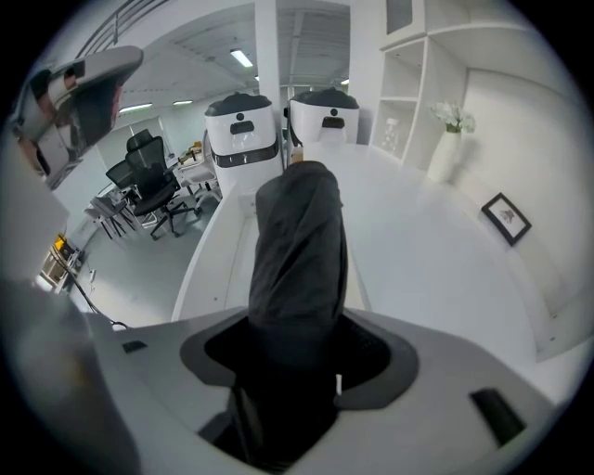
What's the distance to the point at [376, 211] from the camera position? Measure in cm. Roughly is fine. roughly 26 cm
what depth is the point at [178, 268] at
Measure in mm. roughly 1022 mm
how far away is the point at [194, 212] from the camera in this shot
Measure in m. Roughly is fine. roughly 1.49 m
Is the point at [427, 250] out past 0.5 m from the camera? no
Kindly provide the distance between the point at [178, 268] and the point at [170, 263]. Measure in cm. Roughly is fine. roughly 15 cm
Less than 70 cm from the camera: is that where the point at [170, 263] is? no
